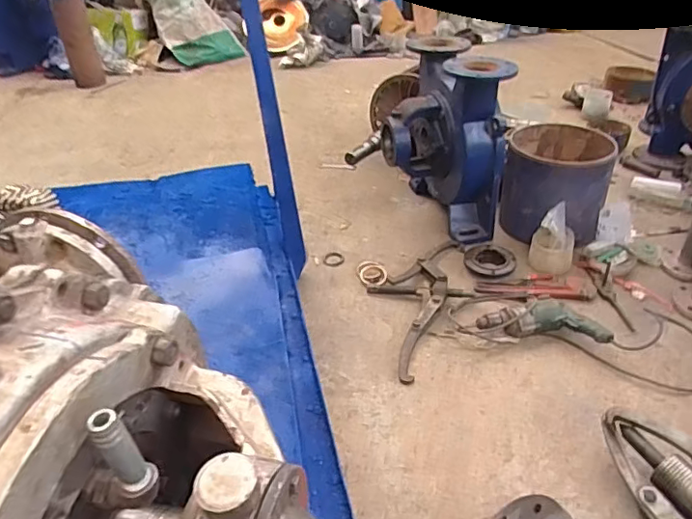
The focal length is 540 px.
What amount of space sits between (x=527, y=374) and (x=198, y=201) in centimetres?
91.4

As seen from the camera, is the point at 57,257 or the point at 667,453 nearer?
the point at 57,257

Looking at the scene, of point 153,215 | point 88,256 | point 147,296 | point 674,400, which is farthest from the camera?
point 153,215

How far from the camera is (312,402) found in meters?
0.899

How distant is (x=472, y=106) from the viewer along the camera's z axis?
1440 millimetres

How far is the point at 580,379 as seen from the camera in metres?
1.162

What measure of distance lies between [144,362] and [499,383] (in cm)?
86.9

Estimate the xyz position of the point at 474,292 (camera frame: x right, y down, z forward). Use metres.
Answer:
(0.337, 0.087, 1.404)

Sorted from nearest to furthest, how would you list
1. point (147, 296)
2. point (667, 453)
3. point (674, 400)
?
point (147, 296)
point (667, 453)
point (674, 400)

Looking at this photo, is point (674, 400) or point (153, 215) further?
point (153, 215)

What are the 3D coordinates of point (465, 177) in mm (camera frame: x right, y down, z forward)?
(340, -232, 1523)

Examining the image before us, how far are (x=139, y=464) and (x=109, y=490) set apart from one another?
1.92 inches

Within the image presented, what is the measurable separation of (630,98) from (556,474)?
2.077m

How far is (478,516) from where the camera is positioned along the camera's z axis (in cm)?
93.4

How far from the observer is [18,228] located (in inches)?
28.18

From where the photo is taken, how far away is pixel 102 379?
0.437 meters

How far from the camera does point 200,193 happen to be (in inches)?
57.94

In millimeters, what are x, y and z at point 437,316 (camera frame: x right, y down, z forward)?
(229, 143, 1343)

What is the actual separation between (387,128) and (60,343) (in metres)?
1.314

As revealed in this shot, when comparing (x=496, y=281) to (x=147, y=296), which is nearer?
(x=147, y=296)

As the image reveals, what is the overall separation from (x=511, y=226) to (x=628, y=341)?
48.7 centimetres

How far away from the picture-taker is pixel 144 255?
1252mm

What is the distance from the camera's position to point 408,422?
3.631 feet
